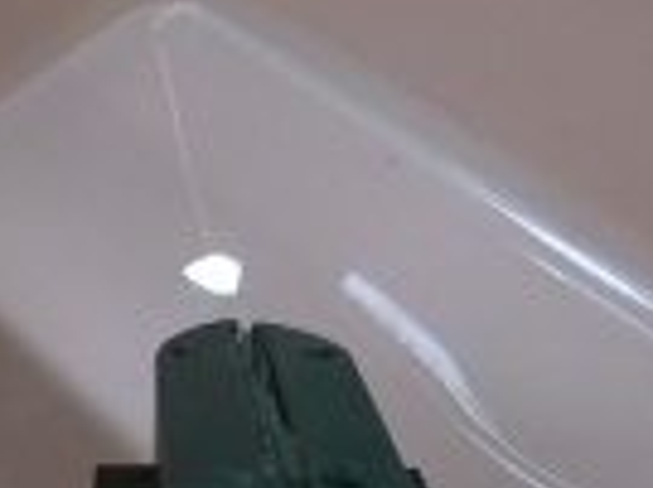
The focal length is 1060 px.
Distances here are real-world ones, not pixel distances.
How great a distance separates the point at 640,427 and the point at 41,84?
0.178 metres

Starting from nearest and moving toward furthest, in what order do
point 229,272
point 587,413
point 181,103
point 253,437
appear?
point 253,437 < point 587,413 < point 229,272 < point 181,103

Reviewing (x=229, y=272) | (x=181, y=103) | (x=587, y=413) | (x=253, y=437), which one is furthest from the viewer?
(x=181, y=103)

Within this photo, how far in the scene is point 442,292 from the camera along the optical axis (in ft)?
0.814

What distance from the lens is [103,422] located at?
0.743ft

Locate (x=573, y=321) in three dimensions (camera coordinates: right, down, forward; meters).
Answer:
(0.053, 0.018, 0.243)

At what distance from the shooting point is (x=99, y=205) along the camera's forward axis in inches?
10.42

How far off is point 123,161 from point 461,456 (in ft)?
0.381

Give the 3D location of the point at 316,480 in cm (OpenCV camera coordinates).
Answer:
(-0.1, 1.8, 7.8)

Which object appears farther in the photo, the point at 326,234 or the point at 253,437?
the point at 326,234

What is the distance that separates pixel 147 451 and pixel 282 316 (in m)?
0.045

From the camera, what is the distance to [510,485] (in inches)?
8.61

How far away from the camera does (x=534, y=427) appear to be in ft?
0.745

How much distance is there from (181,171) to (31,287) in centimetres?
5.0

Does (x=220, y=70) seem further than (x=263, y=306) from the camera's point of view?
Yes

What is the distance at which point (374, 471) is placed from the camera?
80mm

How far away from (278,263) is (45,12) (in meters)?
0.095

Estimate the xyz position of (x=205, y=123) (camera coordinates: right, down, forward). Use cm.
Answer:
(-3.3, -3.2, 28.2)

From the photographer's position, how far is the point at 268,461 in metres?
0.083

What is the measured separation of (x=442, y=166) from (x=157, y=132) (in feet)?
0.244

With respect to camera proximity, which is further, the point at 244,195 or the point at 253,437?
the point at 244,195

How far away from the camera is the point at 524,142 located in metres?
0.246

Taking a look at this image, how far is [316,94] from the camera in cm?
28.6
